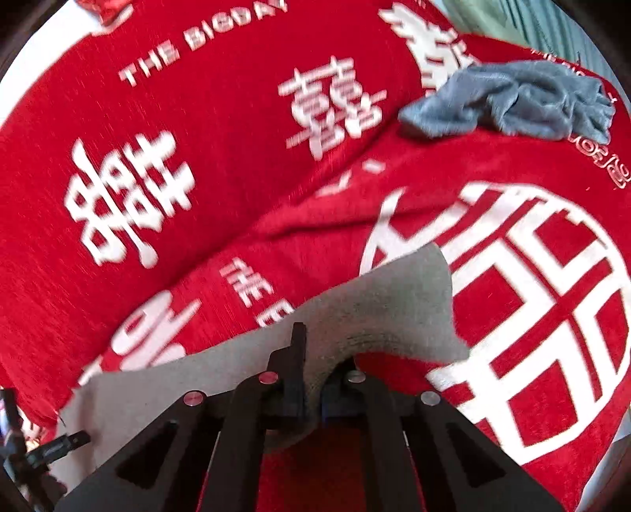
pixel <264, 186> depth	32.6 cm.
camera proximity pixel <187, 314> vs pixel <486, 223>	Pixel <486, 223>.
camera range gap pixel <419, 143> over pixel <253, 305>	6.6 cm.
d(pixel <319, 88>, pixel <486, 223>)	28.9 cm.
pixel <445, 147> distance to camera	25.5 cm.
pixel <187, 314> to pixel <445, 147> straight line	38.6 cm.
